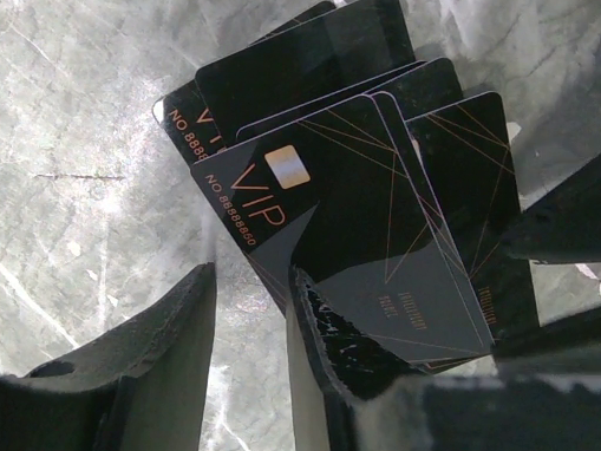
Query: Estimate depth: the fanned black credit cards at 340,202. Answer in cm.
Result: 14.3
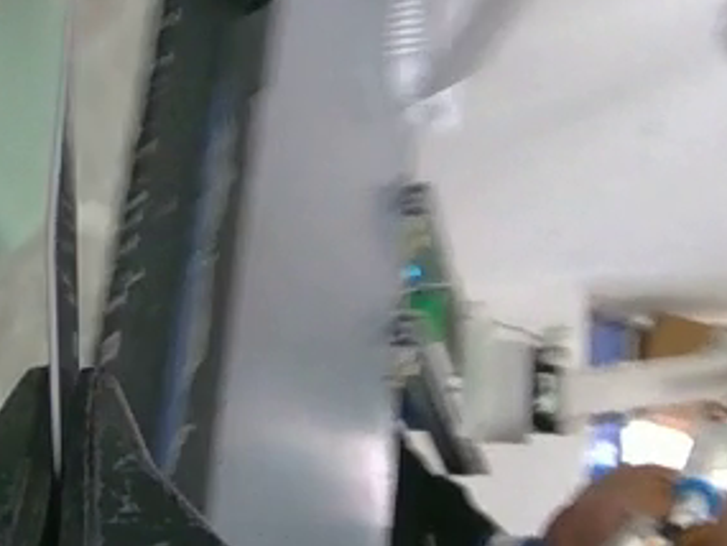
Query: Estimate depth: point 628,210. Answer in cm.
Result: 216.1
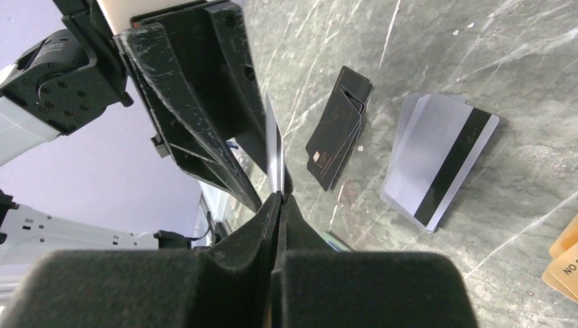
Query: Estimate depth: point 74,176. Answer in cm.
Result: 67.8
